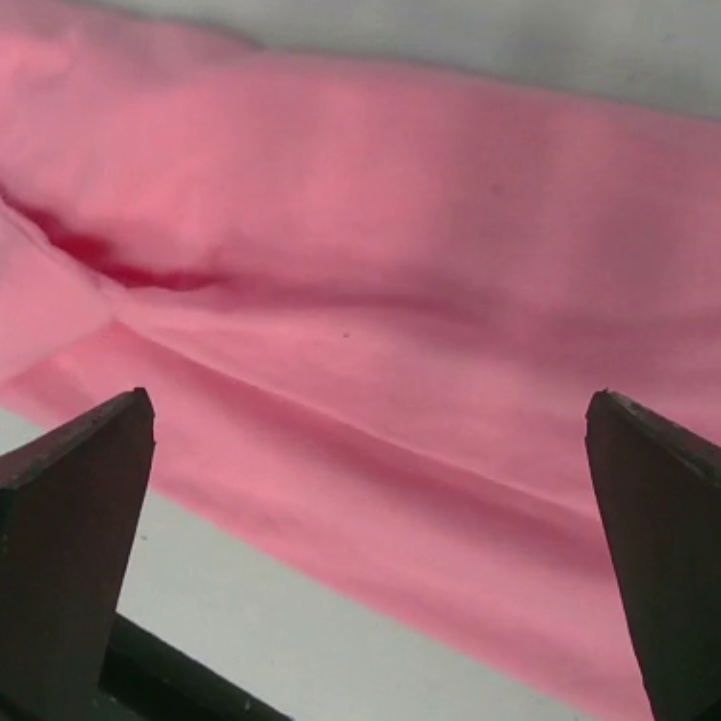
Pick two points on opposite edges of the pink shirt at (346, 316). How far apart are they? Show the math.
Physical span ≈ 19.1 cm
Opposite edges: (292, 565), (400, 68)
Apparent span = sqrt((400 - 292)^2 + (565 - 68)^2) = 509 px
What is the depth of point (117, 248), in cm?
28.6
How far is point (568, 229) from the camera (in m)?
0.239
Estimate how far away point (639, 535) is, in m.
0.119
